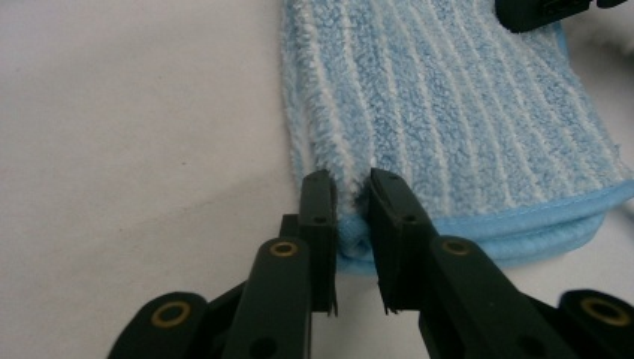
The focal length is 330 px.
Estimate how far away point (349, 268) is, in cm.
9.5
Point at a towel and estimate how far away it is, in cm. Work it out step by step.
Position in the image: (449, 112)
Endpoints: (290, 136), (607, 136)
Apparent size = 607 − 290 = 317 px
True size ≈ 13.4 cm
Depth = focal length × true size ÷ apparent size = 330 × 13.4 ÷ 317 = 13.9 cm
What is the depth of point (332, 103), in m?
0.105
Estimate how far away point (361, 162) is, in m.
0.100
